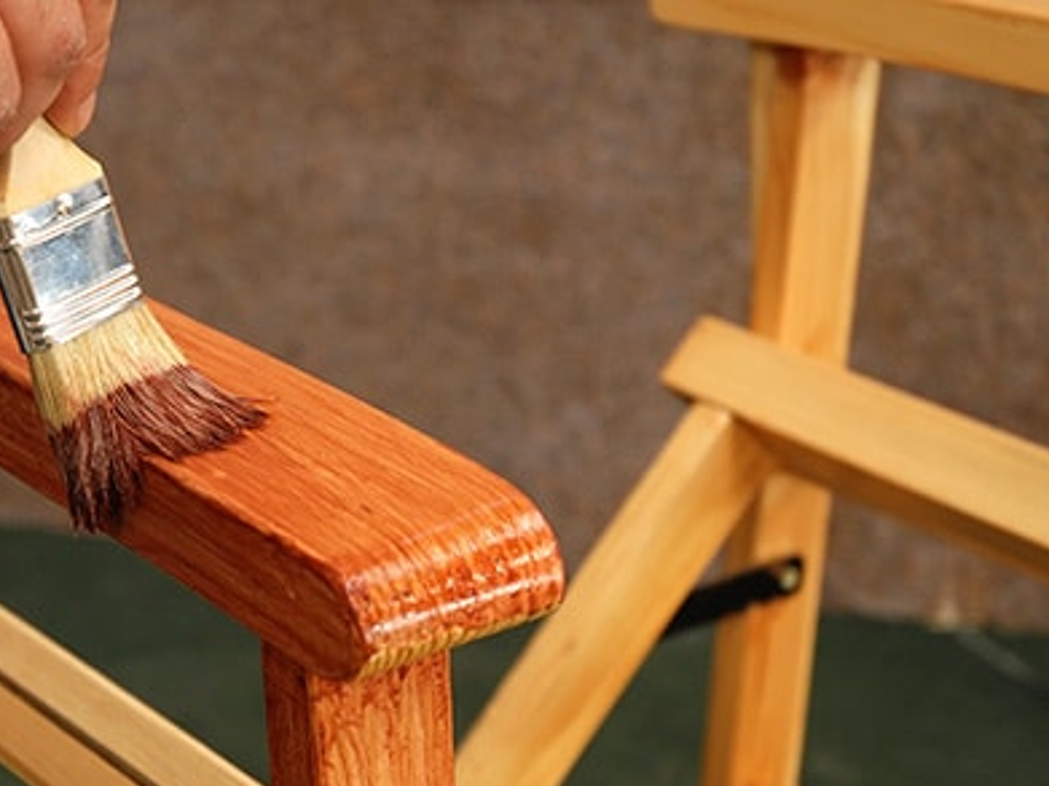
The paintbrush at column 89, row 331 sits 85.9 cm from the camera.
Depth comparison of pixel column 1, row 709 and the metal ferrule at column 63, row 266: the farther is pixel column 1, row 709.
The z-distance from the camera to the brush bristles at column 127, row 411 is 85.0 cm.
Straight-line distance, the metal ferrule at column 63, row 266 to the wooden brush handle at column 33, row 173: 2.6 cm.
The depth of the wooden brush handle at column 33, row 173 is 85.3 cm.
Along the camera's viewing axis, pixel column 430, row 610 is 78.3 cm out.
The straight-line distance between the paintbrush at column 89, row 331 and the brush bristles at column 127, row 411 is 2.5 cm.
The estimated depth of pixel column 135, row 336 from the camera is 86.8 cm.
